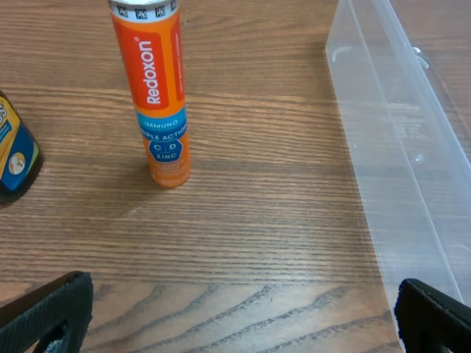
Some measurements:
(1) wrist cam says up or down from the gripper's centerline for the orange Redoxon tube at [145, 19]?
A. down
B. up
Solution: B. up
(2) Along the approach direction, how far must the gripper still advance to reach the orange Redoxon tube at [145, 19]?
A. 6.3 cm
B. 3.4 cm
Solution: A. 6.3 cm
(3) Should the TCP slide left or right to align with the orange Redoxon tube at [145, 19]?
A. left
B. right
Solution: A. left
